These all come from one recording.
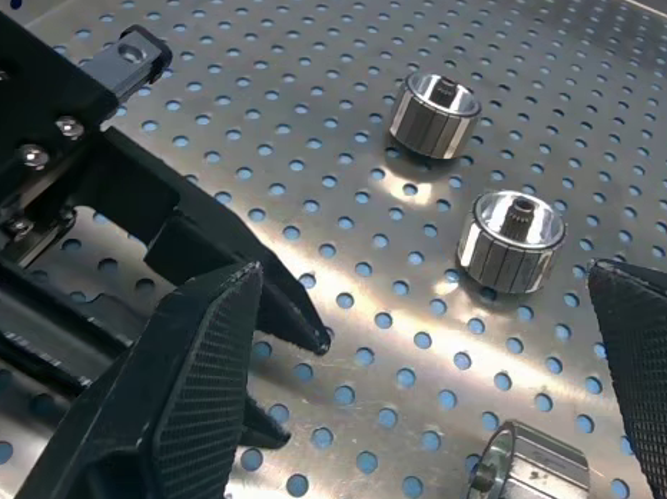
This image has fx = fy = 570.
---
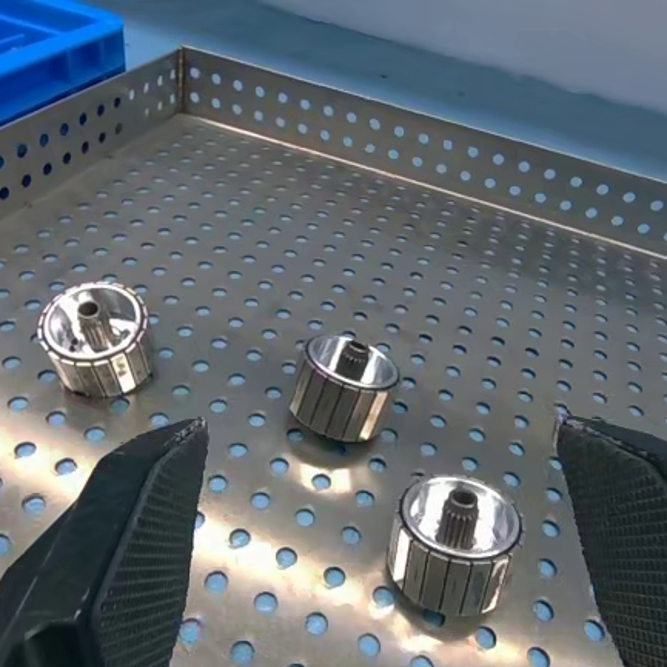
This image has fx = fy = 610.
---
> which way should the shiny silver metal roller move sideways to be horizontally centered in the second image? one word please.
right
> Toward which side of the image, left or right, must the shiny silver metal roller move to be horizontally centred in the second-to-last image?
left
